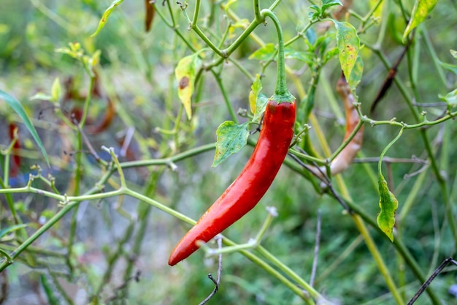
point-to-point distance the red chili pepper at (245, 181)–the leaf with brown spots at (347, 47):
9.0 cm
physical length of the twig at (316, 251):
5.2 cm
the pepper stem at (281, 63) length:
4.7 cm
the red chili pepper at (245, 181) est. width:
1.6 cm
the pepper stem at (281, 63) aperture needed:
0.3 cm
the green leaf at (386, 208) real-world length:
3.6 cm
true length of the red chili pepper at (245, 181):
10.8 cm
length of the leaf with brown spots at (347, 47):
3.6 cm
